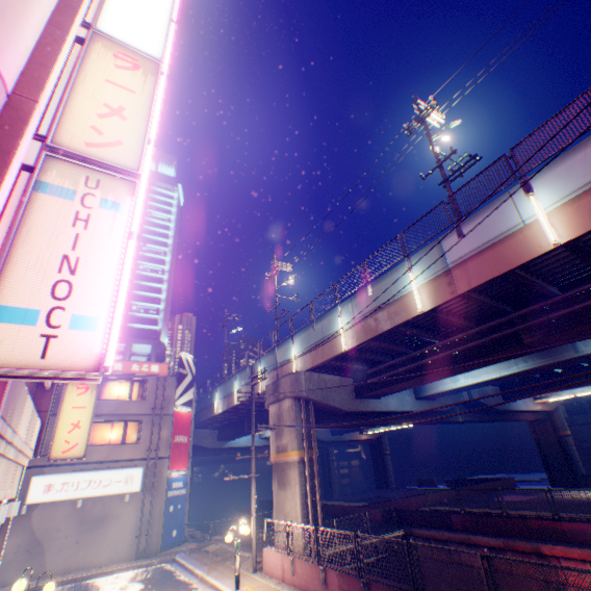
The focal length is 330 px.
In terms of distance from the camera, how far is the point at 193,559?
65.7 feet

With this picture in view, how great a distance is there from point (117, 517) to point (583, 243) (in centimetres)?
2864

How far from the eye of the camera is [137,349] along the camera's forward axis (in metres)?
53.7

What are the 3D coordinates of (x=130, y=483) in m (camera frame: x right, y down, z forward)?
(-11.08, 12.67, 23.14)

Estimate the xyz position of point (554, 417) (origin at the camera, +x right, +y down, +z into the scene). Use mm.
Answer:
(26636, 12561, 33198)

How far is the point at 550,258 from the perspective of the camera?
1040 centimetres

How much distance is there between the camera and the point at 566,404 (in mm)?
41800

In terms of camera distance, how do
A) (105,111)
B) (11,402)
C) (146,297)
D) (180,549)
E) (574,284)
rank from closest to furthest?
(105,111), (11,402), (574,284), (180,549), (146,297)

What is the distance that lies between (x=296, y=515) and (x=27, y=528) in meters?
16.0

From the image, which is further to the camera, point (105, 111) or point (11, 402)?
point (11, 402)

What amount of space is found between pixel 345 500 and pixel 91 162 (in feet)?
140

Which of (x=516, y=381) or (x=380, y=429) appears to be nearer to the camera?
(x=516, y=381)

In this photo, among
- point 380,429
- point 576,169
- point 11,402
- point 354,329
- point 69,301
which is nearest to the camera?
point 69,301

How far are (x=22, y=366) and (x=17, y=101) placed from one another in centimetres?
346

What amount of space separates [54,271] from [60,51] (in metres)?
3.48

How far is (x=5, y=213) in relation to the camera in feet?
17.7

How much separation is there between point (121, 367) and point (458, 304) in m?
24.0

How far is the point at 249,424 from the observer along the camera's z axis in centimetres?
3356

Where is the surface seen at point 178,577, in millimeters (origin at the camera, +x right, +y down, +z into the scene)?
(-5941, 14424, 17449)

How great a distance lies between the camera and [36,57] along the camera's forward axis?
16.3 ft

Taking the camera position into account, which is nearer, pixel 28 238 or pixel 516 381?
pixel 28 238

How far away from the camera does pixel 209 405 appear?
34.4m

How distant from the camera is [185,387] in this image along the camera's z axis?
94.9ft
